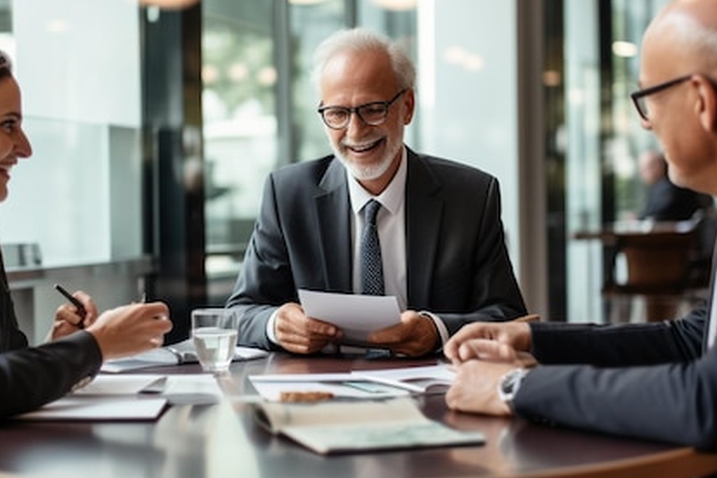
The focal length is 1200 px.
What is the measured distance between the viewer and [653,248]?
28.0 feet

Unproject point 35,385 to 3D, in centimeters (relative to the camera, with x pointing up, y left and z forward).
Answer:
(-21, 47, 176)

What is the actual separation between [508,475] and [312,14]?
190 inches

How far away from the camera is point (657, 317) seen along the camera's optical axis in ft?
30.0

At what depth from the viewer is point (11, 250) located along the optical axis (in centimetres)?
390

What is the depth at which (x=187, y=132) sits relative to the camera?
4.57m

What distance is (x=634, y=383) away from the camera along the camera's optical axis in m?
1.62

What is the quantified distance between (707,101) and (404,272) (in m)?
1.18

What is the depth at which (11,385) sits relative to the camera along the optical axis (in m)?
1.73

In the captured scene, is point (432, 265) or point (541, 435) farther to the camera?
point (432, 265)

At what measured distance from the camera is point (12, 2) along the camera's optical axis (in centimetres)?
396

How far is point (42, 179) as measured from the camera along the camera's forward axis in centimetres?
409

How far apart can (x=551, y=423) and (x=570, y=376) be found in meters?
0.07

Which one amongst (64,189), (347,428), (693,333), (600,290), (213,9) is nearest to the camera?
(347,428)

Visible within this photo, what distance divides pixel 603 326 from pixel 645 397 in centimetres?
65

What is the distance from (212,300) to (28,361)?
10.2 ft

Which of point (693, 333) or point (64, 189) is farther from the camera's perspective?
point (64, 189)

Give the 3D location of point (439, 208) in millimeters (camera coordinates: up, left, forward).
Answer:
(72, -191, 2865)

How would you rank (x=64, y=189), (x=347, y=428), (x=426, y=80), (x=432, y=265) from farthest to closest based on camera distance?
(x=426, y=80)
(x=64, y=189)
(x=432, y=265)
(x=347, y=428)

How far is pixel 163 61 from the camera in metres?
4.50

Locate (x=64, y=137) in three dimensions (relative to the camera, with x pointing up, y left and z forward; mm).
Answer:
(359, 1039, 4224)

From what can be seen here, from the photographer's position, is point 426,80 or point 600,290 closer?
point 426,80

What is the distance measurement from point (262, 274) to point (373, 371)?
2.30ft
